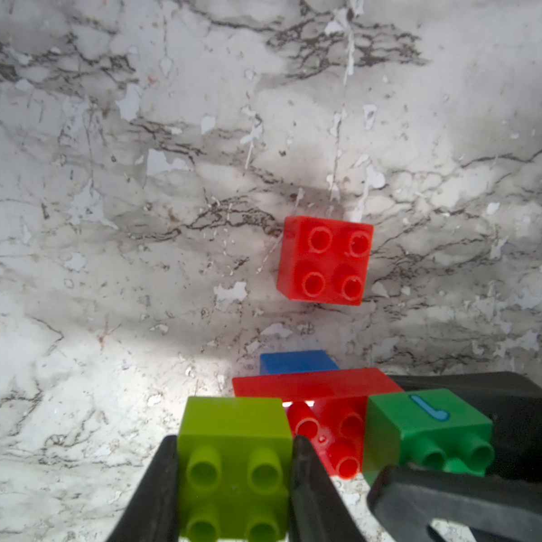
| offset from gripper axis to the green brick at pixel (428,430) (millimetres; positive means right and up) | 60, 8 |
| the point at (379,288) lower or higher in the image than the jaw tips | higher |
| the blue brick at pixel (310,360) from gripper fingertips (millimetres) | 59 |
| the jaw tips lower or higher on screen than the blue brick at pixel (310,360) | lower |
